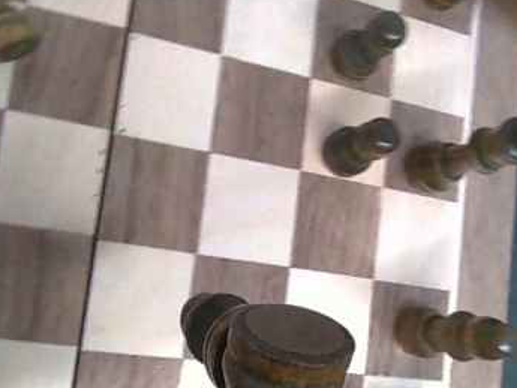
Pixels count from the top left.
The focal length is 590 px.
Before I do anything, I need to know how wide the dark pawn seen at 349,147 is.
1.2 cm.
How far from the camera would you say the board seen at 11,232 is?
15.7 cm.
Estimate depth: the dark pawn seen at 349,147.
17.6 cm.
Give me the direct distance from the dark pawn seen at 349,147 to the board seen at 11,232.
9.9 cm.
